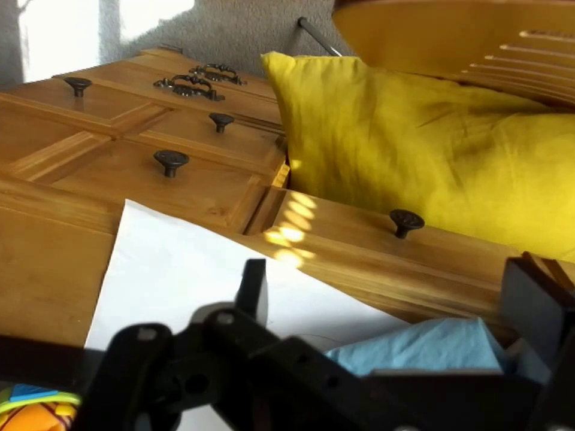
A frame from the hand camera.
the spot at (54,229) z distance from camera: 12.6 in
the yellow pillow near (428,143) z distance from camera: 19.3 in
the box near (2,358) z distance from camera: 13.6 in
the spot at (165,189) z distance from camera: 15.5 in
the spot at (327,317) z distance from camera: 12.3 in
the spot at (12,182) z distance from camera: 12.7 in
